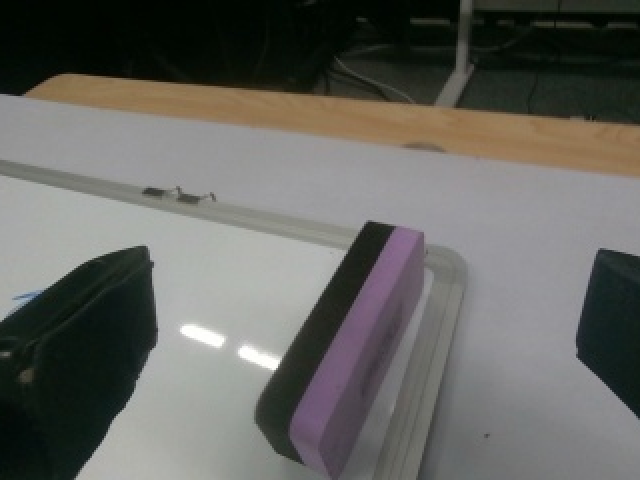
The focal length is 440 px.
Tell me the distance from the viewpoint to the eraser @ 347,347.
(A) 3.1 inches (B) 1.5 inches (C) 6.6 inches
(C)
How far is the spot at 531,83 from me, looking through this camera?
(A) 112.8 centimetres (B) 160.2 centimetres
(B)
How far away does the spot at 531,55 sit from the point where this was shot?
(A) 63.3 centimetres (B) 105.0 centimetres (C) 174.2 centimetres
(C)
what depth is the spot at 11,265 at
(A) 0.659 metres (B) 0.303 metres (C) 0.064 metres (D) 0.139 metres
(B)
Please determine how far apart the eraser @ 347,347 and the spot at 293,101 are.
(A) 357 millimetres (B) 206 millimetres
(A)
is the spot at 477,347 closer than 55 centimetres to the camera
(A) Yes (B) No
(A)
